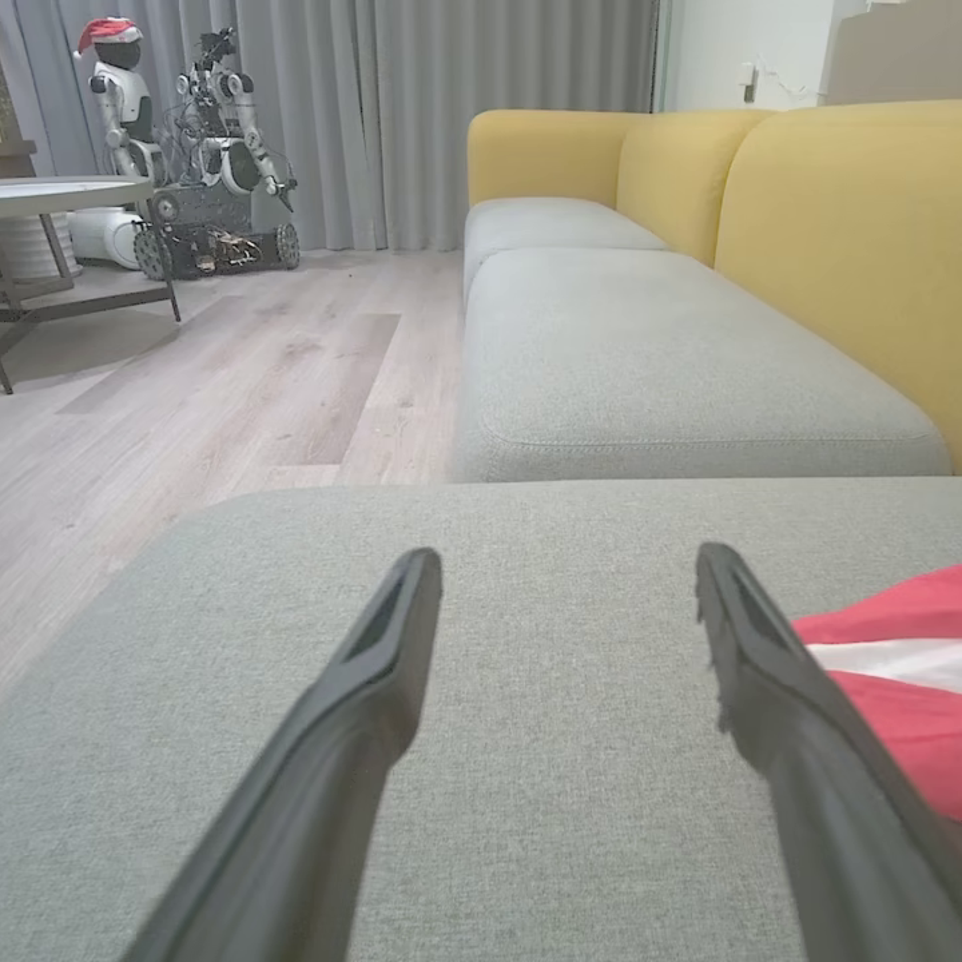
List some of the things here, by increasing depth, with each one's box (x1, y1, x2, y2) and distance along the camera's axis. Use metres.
- white humanoid robot: [76, 17, 167, 186], 2.806 m
- white humanoid robot: [178, 28, 295, 207], 2.872 m
- black wheeled robot: [79, 17, 301, 279], 2.903 m
- grey curtain: [17, 0, 659, 250], 3.224 m

